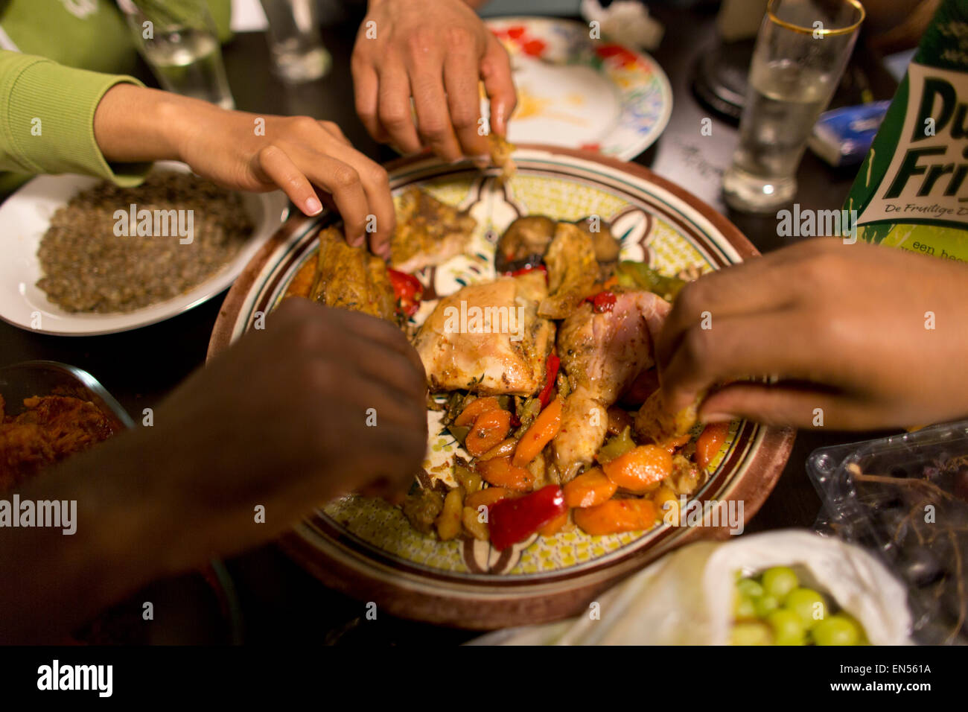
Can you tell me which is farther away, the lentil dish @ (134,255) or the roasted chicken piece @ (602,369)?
the lentil dish
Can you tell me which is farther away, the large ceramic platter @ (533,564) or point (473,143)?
point (473,143)
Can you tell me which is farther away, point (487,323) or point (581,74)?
point (581,74)
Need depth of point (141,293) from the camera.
518 millimeters
